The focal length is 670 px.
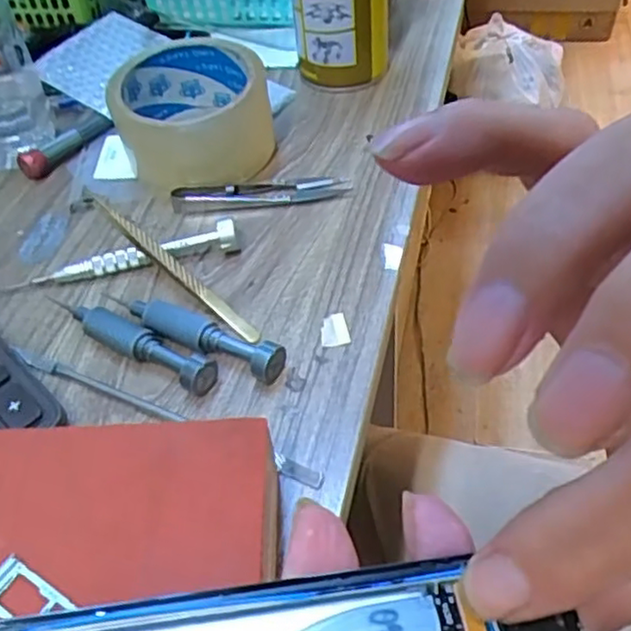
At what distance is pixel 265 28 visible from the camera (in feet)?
1.857

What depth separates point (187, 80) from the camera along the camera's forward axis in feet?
1.467

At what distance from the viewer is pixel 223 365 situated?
31.8cm

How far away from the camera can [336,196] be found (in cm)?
39.6

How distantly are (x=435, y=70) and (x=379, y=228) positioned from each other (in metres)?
0.178

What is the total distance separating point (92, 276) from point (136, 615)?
0.263m

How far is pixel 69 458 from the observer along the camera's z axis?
0.792ft

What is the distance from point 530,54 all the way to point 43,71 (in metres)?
1.372

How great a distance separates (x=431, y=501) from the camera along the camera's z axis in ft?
0.511

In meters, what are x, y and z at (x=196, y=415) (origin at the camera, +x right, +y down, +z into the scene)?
(-0.054, 0.045, 0.302)

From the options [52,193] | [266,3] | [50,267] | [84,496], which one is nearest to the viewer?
[84,496]

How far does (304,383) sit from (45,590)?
0.450 feet

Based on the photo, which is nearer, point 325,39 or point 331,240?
point 331,240

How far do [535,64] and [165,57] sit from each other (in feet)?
4.417

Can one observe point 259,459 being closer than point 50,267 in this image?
Yes

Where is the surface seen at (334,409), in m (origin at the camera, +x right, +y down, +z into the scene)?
(0.009, 0.041, 0.297)

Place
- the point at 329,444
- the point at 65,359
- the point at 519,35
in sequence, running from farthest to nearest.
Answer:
the point at 519,35 > the point at 65,359 > the point at 329,444

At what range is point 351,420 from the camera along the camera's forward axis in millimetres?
292

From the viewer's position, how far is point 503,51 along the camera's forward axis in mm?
1551

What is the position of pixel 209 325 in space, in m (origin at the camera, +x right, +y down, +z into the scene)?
(-0.050, 0.005, 0.317)

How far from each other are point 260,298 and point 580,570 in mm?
239

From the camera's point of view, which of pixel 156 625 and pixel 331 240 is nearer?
pixel 156 625

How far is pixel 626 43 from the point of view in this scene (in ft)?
6.236
